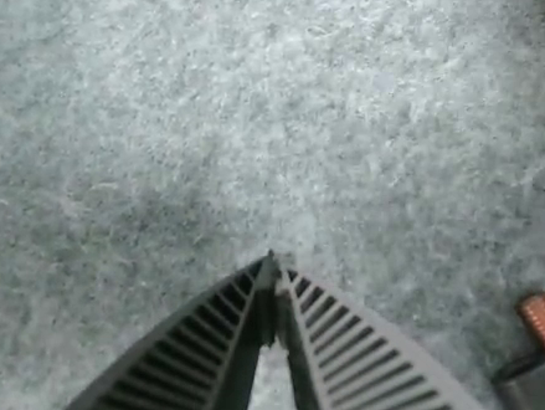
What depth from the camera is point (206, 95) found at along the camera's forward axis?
18.2cm

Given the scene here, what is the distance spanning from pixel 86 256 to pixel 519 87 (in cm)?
14.4

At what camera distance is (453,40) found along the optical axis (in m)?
0.177

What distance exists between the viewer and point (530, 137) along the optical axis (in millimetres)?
168

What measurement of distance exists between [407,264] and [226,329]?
0.242 ft

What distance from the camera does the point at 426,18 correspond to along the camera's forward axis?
0.180 metres

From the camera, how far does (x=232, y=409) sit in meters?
0.103

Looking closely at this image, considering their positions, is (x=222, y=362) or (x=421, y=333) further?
(x=421, y=333)

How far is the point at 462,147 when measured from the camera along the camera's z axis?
0.556 ft

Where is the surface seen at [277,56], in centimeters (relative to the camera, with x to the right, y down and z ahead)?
(0.2, -4.9, 18.2)

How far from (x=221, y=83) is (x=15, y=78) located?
70 mm

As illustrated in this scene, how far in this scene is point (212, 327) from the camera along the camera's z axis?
0.111m

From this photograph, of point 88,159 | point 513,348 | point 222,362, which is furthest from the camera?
point 88,159

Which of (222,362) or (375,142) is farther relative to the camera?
(375,142)

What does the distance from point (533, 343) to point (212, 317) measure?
9.8 cm

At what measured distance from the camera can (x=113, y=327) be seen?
170mm

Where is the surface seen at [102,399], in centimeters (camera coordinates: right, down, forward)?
(-2.6, 3.0, 8.9)

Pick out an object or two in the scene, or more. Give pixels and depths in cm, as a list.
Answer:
- table (147, 80): 18.5 cm
